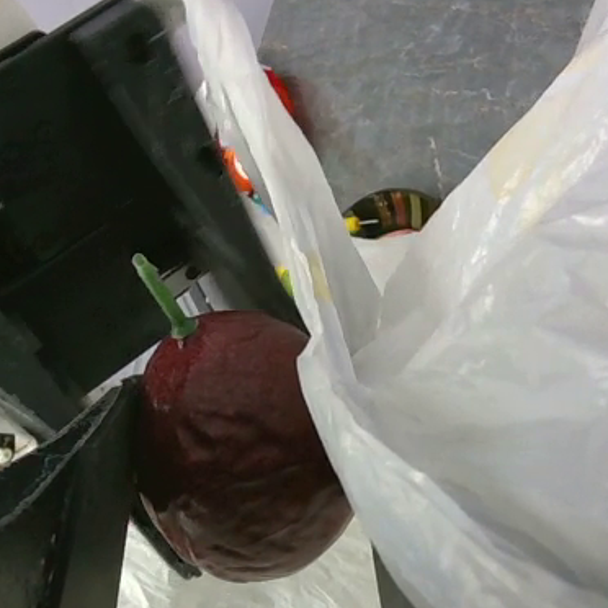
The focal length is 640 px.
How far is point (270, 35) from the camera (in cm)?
73.2
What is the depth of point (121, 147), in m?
0.173
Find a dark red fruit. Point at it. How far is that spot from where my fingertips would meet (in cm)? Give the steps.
Where the fingertips would meet: pixel (250, 399), depth: about 14.9 cm
Dark red fruit: pixel (237, 481), depth: about 12.6 cm
Forward = object depth - fingertip depth = 12.6 - 14.9 = -2.3 cm
Right of the fingertips: about -0.2 cm
Down from the fingertips: about 1.3 cm
Total distance = sqrt(forward^2 + right^2 + down^2) = sqrt((-2.3)^2 + (-0.2)^2 + 1.3^2) = 2.6 cm
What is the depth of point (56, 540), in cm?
8.6
